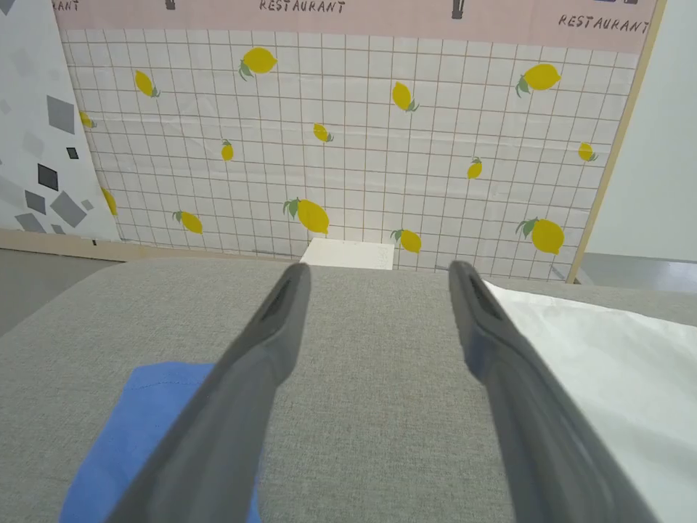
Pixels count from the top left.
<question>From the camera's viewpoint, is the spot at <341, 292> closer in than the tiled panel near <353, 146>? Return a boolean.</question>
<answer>true</answer>
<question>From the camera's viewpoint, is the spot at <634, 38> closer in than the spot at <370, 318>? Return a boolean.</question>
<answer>false</answer>
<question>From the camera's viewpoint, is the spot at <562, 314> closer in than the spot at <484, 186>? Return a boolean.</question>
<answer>true</answer>
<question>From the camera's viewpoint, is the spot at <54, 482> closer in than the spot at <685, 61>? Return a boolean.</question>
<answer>true</answer>
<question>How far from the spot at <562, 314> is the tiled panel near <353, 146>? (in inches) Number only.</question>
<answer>24</answer>
